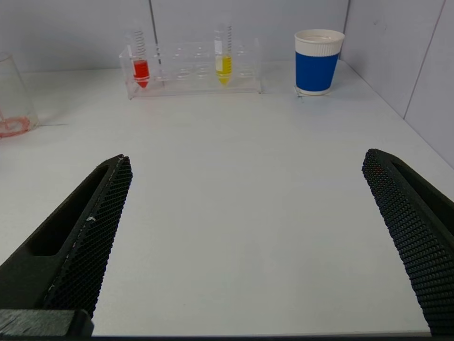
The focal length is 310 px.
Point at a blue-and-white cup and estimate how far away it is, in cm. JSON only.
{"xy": [318, 43], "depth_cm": 46.3}
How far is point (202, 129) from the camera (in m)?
0.449
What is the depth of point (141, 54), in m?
0.530
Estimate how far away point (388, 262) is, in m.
0.254
